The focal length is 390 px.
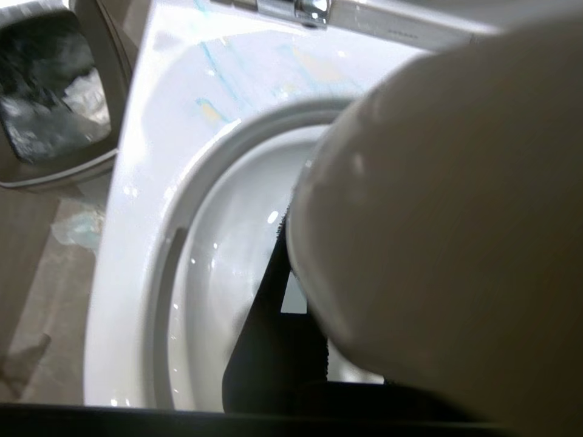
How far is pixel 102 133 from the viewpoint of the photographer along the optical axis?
18.79 inches

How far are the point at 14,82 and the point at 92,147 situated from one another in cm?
13.8

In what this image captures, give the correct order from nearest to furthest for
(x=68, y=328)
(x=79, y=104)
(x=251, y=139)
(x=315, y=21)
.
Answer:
1. (x=315, y=21)
2. (x=251, y=139)
3. (x=79, y=104)
4. (x=68, y=328)

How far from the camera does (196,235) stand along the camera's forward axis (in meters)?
0.376

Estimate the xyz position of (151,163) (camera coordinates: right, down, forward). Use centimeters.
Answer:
(-11.0, -4.4, 31.4)

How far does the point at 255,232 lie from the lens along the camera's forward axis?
43.4 cm

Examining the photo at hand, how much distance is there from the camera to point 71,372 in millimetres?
705

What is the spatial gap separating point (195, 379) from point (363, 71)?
0.311 m

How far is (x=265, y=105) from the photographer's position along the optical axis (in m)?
0.310

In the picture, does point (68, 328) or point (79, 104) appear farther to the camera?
point (68, 328)

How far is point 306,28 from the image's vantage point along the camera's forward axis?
306 mm

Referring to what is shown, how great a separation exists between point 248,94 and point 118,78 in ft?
0.717

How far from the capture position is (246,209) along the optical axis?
0.416 metres

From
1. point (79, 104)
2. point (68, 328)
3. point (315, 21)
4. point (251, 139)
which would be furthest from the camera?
point (68, 328)

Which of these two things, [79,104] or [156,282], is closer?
[156,282]

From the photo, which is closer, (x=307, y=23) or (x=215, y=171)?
(x=307, y=23)

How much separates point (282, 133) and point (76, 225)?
21.17 inches

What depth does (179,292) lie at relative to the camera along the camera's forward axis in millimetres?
365

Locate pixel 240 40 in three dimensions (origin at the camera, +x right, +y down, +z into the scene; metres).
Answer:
(-0.040, -0.141, 0.310)

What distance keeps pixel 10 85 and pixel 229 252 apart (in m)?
0.328

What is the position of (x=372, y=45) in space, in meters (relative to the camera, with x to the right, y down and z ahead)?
(0.064, -0.137, 0.304)

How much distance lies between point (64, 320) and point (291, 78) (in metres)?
0.647

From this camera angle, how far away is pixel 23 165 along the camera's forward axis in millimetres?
442
